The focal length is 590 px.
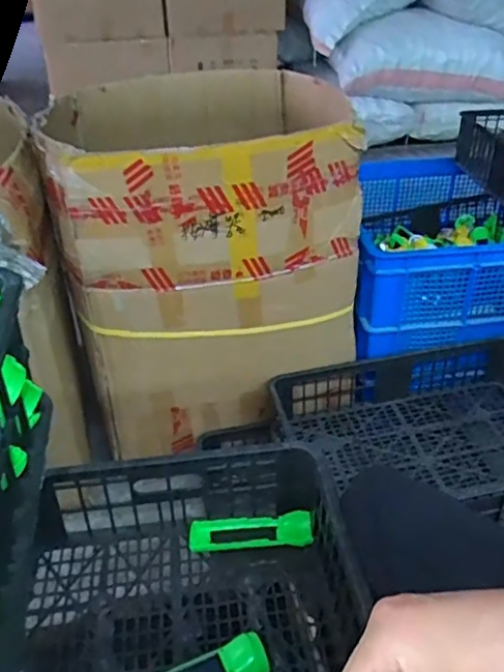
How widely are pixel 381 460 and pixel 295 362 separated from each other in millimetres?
288

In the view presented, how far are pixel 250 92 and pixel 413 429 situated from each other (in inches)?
37.86

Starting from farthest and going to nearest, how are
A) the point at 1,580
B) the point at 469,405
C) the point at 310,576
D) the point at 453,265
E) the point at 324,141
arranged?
the point at 469,405 > the point at 453,265 > the point at 324,141 > the point at 310,576 > the point at 1,580

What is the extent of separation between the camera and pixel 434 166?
178.8cm

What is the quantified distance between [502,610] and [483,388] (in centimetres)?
130.7

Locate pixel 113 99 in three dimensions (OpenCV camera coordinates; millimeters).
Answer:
(-361, -615, 1533)

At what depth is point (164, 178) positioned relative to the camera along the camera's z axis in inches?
39.95

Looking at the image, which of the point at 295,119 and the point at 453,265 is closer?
the point at 453,265

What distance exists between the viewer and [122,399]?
1.35 m

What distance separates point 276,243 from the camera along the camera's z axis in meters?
1.13

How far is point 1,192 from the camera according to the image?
3.433 ft

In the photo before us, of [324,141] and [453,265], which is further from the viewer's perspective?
[453,265]

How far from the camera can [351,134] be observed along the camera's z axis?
3.558 feet

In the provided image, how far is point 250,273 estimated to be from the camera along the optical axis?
3.748ft

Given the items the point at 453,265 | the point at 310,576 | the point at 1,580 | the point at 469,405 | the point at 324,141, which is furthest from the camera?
the point at 469,405

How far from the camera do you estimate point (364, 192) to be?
71.34 inches

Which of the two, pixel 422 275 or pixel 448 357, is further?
pixel 448 357

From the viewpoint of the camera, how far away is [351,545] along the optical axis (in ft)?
2.12

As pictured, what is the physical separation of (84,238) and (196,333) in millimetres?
291

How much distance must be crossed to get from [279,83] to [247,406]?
2.733 feet

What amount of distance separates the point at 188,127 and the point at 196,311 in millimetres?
706

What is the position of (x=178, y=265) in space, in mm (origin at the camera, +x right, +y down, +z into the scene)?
(-139, -133, 1112)

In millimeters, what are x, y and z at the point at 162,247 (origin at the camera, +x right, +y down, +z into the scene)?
(-164, -163, 1086)
